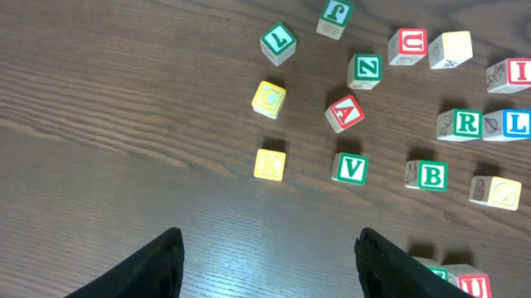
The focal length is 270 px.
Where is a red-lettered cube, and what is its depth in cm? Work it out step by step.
Pixel: (343, 114)
Edge pixels: (337, 102), (351, 126)
Size in the image = √((351 - 337)² + (126 - 102)²) = 28 px
True size ≈ 2.9 cm
Distance from the camera = focal length × true size / size in the image = 270 × 2.9 / 28 = 28.0 cm
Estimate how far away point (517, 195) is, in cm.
27.4
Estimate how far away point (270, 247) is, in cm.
30.9
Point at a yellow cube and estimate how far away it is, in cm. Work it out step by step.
Pixel: (268, 166)
Edge pixels: (267, 179), (272, 150)
Size in the image = √((272 - 267)² + (179 - 150)²) = 29 px
True size ≈ 3.1 cm
Distance from the camera = focal length × true size / size in the image = 270 × 3.1 / 29 = 28.9 cm
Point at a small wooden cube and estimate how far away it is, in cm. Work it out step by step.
Pixel: (450, 46)
Edge pixels: (448, 32), (452, 67)
Size in the image = √((452 - 448)² + (67 - 32)²) = 35 px
True size ≈ 3.9 cm
Distance from the camera = focal length × true size / size in the image = 270 × 3.9 / 35 = 30.1 cm
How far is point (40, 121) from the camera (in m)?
0.333
